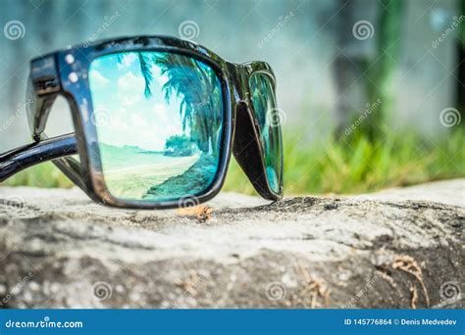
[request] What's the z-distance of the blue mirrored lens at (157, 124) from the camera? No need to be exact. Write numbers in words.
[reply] Twenty-six centimetres.
